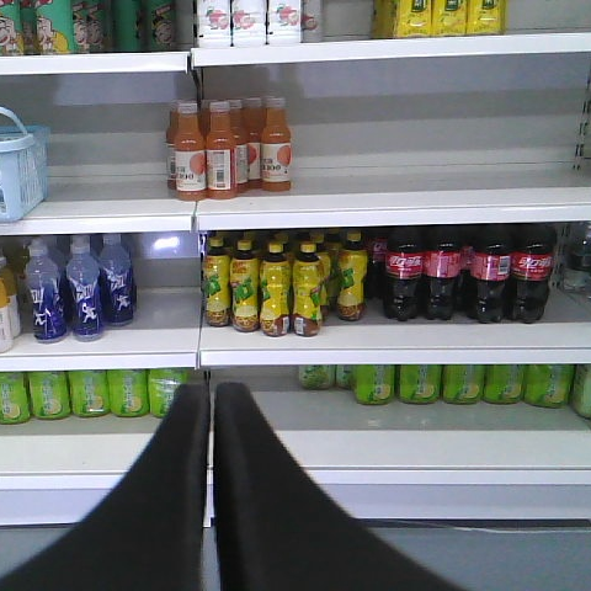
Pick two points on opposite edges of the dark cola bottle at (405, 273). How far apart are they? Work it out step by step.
Actual size ≈ 7.6 cm
Edge pixels: (385, 272), (421, 274)
Size in the image = √((421 - 385)² + (274 - 272)²) = 36 px
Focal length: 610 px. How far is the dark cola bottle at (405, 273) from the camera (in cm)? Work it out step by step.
Distance = focal length · actual size / size in the image = 610 · 7.6 / 36 = 128.8 cm
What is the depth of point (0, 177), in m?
1.119
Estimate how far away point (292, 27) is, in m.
1.133
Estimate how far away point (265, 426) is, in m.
0.096
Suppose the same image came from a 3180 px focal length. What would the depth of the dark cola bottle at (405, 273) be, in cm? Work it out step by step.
Distance = focal length · actual size / size in the image = 3180 · 7.6 / 36 = 671.3 cm
